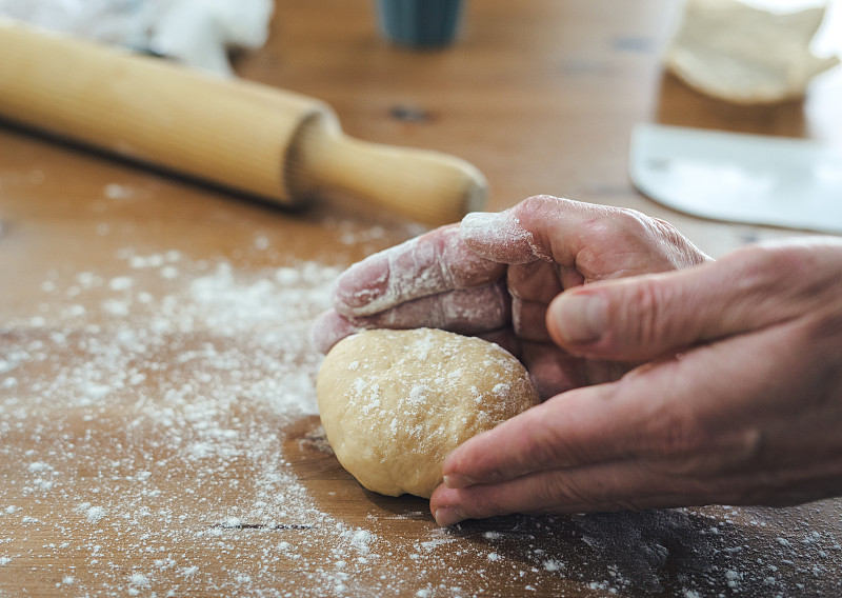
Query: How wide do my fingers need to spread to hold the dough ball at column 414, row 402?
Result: The dough ball at column 414, row 402 is approximately 7.8 cm in width.
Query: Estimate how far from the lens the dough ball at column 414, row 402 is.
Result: The dough ball at column 414, row 402 appears at a camera distance of 39.8 cm.
